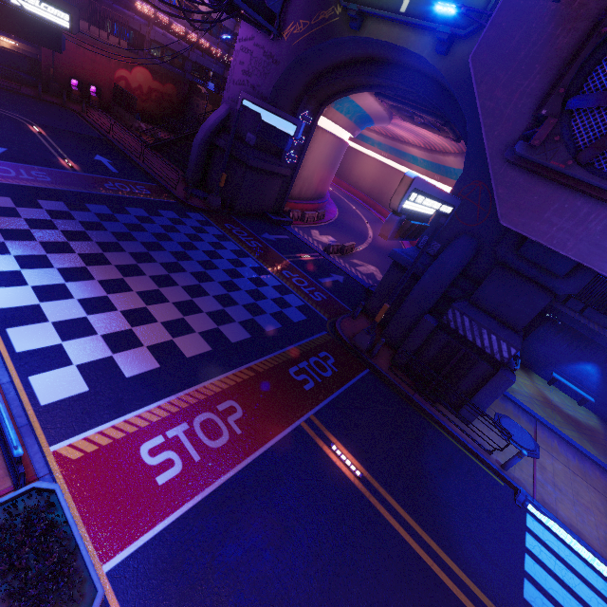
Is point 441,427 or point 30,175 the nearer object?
point 441,427

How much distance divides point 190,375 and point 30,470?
13.1 ft

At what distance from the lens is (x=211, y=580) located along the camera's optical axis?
5.61 meters

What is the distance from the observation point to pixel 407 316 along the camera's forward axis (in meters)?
14.6

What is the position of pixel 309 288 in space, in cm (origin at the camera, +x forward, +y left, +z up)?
(1748, -36, 85)

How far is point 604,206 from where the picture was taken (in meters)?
7.72

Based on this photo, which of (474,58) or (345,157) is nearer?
(474,58)

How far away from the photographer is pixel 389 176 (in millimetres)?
54062

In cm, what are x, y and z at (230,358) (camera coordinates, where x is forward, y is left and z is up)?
(1040, 249, -190)

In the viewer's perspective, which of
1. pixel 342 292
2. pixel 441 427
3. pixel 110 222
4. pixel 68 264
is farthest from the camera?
pixel 342 292

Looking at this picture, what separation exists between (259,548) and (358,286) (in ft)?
54.6

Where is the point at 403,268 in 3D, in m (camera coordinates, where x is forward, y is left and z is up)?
(15.67, -5.17, 1.79)

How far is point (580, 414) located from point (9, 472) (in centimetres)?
2523

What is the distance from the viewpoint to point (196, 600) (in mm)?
5312

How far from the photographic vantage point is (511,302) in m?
11.7

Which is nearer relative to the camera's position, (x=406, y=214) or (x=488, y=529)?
(x=406, y=214)

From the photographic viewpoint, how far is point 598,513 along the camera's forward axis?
11.4 m

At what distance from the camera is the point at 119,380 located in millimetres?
8070

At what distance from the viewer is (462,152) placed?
30812mm

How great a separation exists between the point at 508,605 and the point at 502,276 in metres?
9.86

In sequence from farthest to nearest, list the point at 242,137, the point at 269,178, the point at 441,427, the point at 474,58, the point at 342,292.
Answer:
the point at 269,178 → the point at 242,137 → the point at 342,292 → the point at 441,427 → the point at 474,58

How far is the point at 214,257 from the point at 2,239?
7903 mm

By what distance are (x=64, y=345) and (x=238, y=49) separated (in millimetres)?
22053
